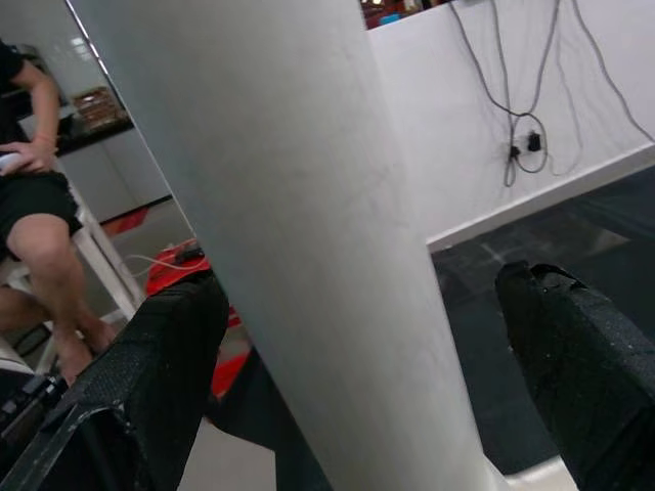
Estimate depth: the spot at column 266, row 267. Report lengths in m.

0.062 metres

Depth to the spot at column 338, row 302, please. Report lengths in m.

0.063 metres

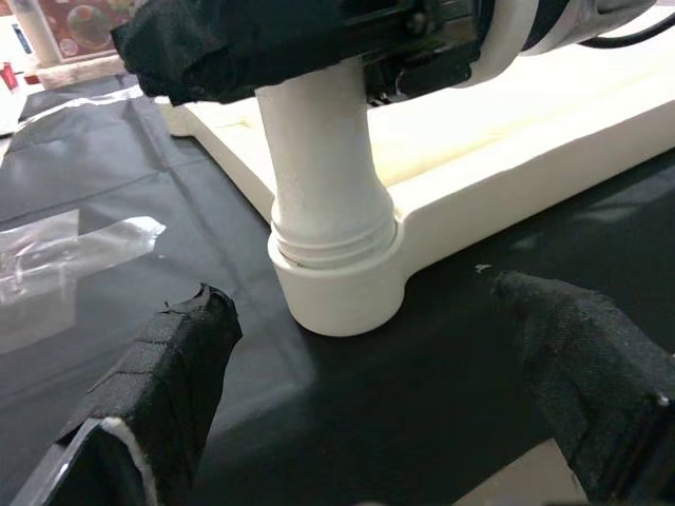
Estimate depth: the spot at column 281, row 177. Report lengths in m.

0.150 metres

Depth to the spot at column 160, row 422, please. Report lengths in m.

0.067 metres

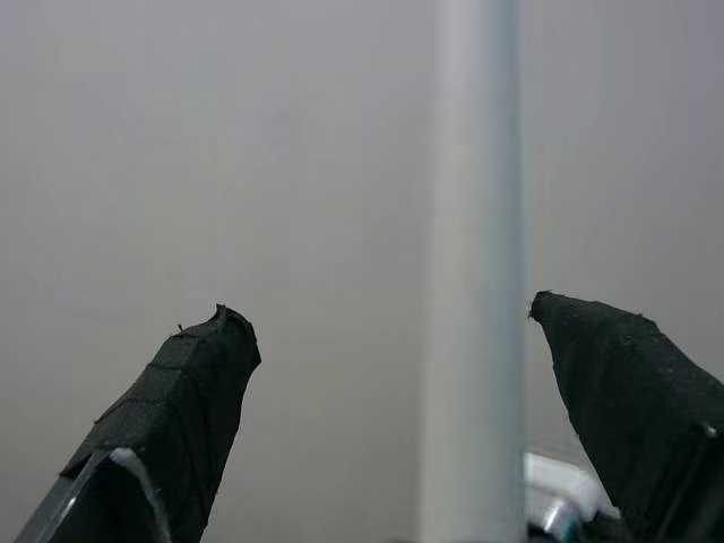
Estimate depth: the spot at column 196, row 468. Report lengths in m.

0.073 metres

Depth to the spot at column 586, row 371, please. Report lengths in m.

0.085 metres

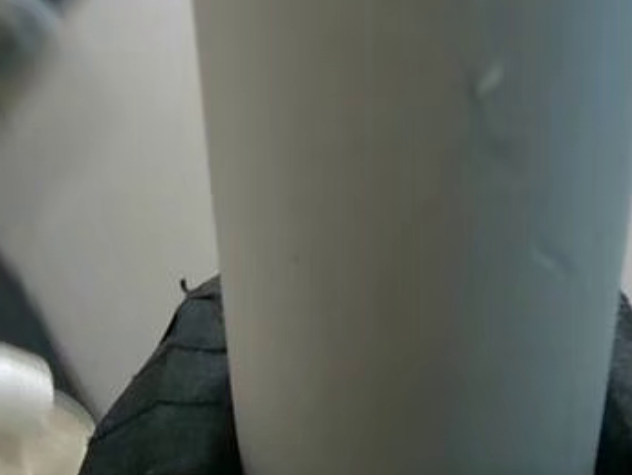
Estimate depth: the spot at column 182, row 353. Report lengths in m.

0.074 metres

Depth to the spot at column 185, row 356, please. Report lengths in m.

0.074 metres

